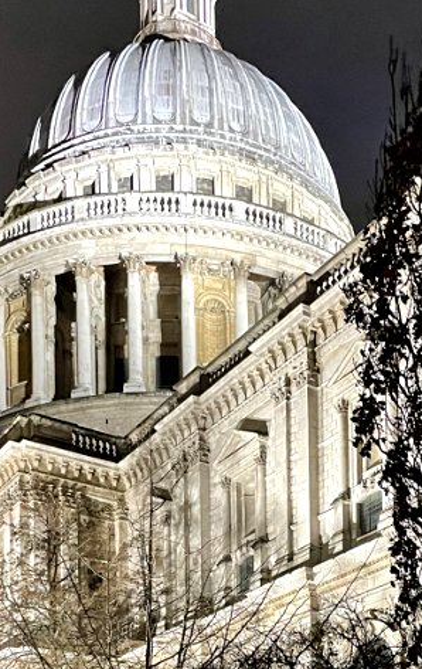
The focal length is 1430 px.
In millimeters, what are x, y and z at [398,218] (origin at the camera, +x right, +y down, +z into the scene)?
(1993, -1225, 15190)

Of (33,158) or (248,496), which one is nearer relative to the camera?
(248,496)

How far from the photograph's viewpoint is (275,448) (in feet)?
140

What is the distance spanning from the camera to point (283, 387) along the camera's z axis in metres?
42.4

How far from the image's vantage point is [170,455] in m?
49.7

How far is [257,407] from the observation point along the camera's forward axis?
44.4 metres

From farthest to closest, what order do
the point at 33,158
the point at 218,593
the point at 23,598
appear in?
the point at 33,158 > the point at 218,593 > the point at 23,598

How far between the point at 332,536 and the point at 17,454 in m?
16.1

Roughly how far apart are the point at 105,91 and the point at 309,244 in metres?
14.8

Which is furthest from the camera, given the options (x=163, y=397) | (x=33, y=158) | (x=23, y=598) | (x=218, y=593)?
(x=33, y=158)

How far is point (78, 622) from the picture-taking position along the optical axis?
29.5m

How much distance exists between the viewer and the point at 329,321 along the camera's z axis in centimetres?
4074

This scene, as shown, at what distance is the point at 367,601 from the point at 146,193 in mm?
34700

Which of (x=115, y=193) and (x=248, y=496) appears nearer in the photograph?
(x=248, y=496)

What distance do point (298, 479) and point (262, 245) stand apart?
27.6 meters

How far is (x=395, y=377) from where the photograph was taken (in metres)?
15.1

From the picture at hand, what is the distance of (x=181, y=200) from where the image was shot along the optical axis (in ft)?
221

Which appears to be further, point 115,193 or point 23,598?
point 115,193

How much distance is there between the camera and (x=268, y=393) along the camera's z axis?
4372cm

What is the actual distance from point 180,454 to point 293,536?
8.90m

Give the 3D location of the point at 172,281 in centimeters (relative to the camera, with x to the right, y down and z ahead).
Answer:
(-181, -247, 6709)

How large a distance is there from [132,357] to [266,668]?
135 feet

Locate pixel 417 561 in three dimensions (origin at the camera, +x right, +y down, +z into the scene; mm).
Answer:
(2211, 2437, 15147)
